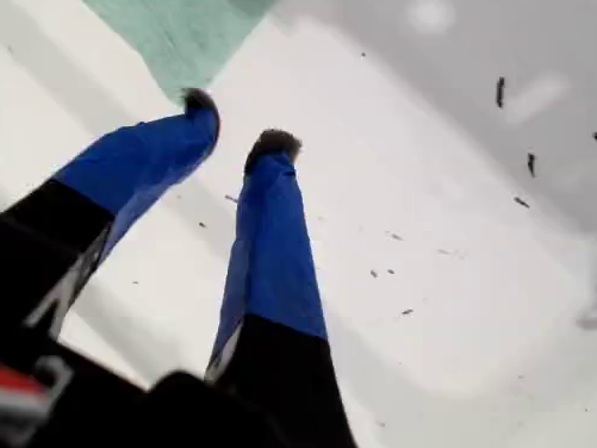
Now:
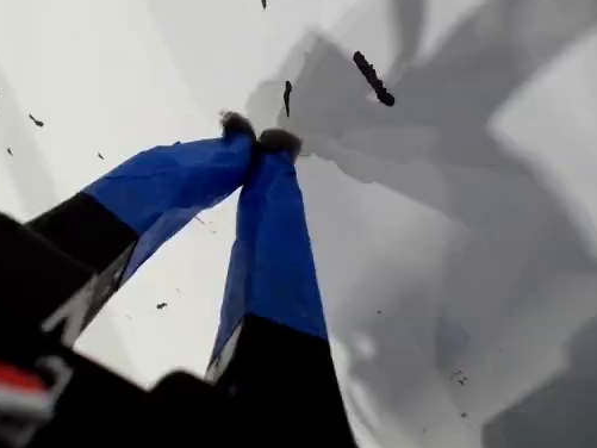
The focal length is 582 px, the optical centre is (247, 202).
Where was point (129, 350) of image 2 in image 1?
[384, 346]
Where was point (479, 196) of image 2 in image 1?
out of view
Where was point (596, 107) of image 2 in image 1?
out of view
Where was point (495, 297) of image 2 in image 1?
out of view
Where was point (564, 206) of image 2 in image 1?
out of view
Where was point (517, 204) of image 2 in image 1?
out of view
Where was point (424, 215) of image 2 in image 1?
out of view
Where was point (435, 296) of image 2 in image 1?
out of view
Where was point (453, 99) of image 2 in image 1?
out of view
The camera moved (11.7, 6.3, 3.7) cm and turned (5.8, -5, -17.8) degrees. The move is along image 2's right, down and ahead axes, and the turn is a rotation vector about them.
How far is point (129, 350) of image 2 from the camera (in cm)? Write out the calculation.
Match in image 1: (384, 346)
Lens distortion: small
Corrected for the turn = (384, 346) rotated by (-5.8, 5, 17.8) degrees = (380, 459)
Parallax in x = 380 - 129 = 251 px
Pixels from centre = 380 - 247 = 133 px
Depth = (focal length * move right - pixels from centre * move ahead) / parallax = (582 * 11.7 - 133 * 3.7) / 251 = (6809.4 - 492.1) / 251 = 6317.3 / 251 = 25.2 cm
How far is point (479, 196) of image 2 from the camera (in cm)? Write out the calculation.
Match in image 1: out of view, so can't triangulate
Depth: about 13.3 cm
